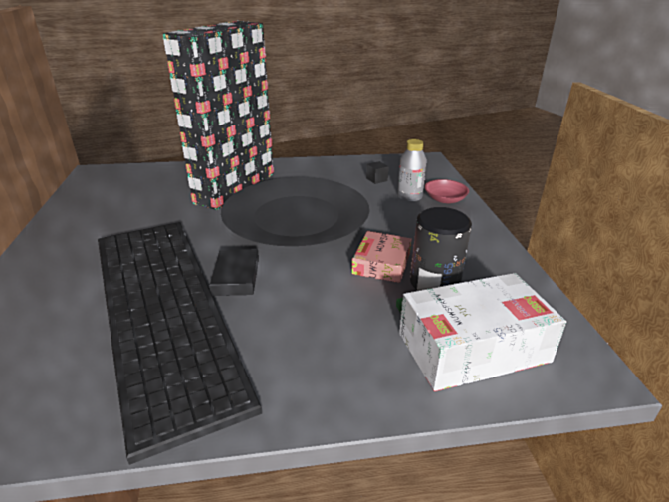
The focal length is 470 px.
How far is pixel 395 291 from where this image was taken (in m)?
0.675

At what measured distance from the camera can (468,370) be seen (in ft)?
1.698

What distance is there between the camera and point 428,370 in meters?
0.526

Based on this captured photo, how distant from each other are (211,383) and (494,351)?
1.020 feet

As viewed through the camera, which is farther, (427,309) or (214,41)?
(214,41)

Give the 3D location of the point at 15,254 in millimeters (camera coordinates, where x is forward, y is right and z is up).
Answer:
(752, -500, -5)

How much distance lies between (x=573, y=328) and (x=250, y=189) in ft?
2.006

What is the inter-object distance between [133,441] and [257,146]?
627 mm

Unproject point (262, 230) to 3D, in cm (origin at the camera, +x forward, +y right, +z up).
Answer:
(80.8, -12.3, 3.5)

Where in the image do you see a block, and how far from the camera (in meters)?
[377,172], 0.973 meters

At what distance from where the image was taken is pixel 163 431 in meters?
0.459

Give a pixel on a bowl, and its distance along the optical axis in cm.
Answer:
(446, 190), 94.8 cm

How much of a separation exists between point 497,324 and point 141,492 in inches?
48.35

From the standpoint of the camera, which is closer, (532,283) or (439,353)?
(439,353)

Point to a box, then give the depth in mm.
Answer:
(381, 256), 700 mm

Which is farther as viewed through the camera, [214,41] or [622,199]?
[622,199]

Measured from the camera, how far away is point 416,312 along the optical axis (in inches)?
21.09

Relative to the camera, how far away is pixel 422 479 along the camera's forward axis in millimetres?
1347

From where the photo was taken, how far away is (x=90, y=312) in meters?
0.635

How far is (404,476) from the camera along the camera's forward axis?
1.355m
